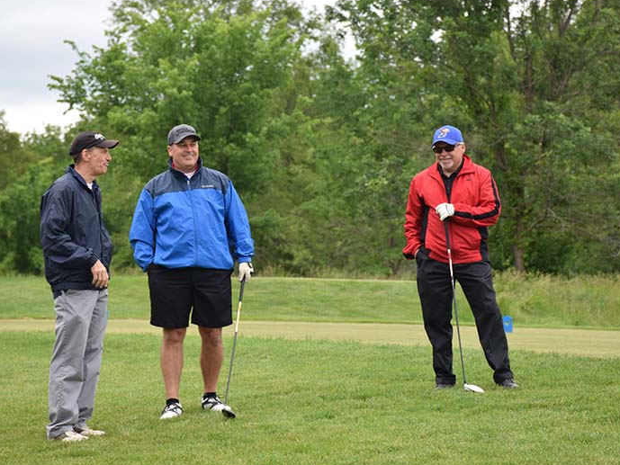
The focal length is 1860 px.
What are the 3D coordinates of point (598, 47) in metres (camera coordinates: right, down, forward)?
(8.31, -5.33, 53.59)

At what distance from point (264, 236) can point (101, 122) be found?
41.1 ft

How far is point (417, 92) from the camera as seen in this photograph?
59.5 metres

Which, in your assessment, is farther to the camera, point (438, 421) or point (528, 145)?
point (528, 145)

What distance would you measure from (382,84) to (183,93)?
12.8m

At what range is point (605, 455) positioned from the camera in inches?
388

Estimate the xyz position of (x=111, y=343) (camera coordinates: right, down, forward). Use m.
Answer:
(-2.49, 1.38, 23.31)

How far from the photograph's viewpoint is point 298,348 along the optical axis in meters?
21.4

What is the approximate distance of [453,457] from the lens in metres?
10.0

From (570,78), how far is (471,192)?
4094 centimetres

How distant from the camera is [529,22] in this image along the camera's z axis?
56.7 m

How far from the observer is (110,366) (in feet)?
65.3

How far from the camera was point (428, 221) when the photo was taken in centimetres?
1542

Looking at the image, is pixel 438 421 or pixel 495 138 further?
pixel 495 138

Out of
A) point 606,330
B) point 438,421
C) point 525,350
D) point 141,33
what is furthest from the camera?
point 141,33

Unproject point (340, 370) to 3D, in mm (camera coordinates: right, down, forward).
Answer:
(294, 1323, 17904)

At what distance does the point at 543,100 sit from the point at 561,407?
143 feet

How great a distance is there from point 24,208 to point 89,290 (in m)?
68.5

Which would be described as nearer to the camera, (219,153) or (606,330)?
(606,330)

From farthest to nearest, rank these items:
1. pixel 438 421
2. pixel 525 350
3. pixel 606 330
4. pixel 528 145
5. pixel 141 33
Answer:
pixel 141 33, pixel 528 145, pixel 606 330, pixel 525 350, pixel 438 421

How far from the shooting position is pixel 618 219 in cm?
5624

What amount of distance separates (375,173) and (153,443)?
45.6 metres

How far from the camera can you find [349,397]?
573 inches
